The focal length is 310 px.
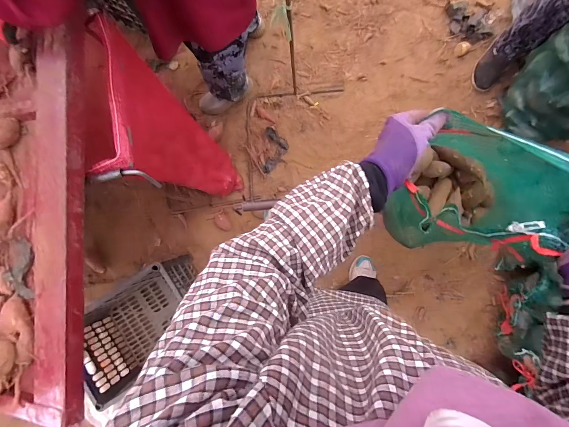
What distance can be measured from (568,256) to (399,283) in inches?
37.89

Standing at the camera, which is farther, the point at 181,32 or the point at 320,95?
the point at 320,95

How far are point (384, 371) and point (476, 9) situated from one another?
1679 millimetres

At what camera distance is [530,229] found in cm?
41.9

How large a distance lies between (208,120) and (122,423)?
1378 mm

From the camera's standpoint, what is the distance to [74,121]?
0.623m

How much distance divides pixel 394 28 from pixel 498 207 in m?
0.913

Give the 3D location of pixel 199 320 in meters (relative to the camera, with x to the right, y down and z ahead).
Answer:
(-0.066, 0.083, 0.242)

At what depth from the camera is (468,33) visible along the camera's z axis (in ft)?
4.447

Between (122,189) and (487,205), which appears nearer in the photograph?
(487,205)

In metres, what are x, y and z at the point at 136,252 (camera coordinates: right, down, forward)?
(-0.698, 0.184, 1.473)

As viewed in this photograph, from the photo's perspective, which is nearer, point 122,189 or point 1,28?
point 1,28

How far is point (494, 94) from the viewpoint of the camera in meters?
1.291

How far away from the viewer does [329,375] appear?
0.742 ft

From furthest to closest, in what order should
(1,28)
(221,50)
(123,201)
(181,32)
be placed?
(123,201) → (221,50) → (181,32) → (1,28)

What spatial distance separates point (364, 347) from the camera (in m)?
0.285

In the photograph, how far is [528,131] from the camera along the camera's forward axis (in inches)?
47.29

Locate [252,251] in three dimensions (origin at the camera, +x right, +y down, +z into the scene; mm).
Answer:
(-35, 42, 341)

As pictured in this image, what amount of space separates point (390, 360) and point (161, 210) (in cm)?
139.1

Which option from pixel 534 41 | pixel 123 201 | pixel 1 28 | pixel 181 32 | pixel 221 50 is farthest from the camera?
pixel 123 201

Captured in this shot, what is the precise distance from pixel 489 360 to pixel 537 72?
1.079 m

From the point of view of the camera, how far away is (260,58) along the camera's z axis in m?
1.453

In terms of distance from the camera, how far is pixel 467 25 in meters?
1.349
